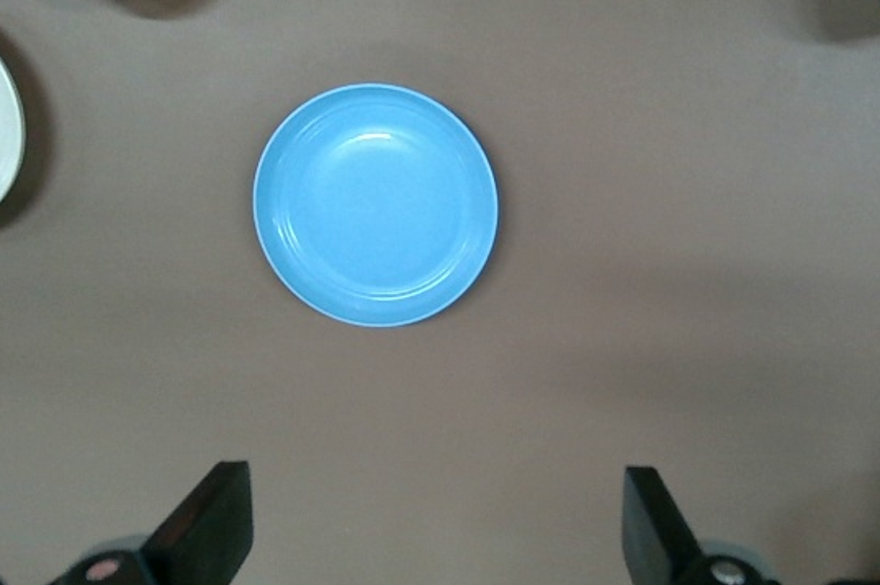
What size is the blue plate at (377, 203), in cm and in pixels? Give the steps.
True span ~ 20.0 cm
Opposite edges: (254, 205), (496, 205)
Span in pixels = 496 - 254 = 242 px
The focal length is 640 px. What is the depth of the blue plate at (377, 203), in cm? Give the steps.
Depth = focal length * true span / span in pixels = 640 * 20.0 / 242 = 52.9 cm
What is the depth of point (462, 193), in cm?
52.8
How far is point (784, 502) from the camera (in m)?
0.59
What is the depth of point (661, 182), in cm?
52.9
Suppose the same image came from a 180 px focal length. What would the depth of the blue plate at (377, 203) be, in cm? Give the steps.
Depth = focal length * true span / span in pixels = 180 * 20.0 / 242 = 14.9 cm
